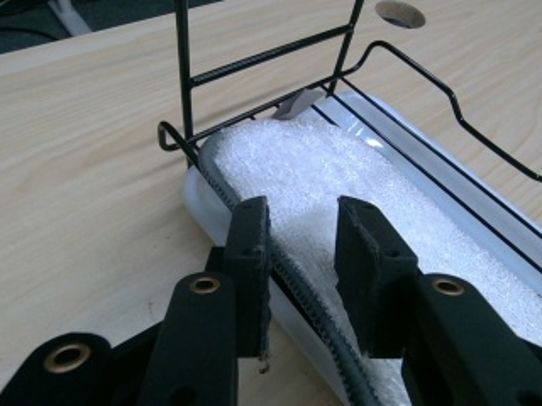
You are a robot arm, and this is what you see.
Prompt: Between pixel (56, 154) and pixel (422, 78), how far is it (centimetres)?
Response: 26.6 centimetres or so.

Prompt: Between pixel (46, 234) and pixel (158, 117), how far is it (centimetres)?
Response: 9.5 centimetres or so.

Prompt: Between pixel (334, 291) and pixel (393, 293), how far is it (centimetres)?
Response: 2.6 centimetres or so.

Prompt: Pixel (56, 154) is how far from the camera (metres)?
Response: Approximately 0.202 metres.

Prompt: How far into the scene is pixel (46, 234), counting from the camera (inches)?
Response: About 6.9 inches.

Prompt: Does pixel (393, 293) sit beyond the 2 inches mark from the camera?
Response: Yes

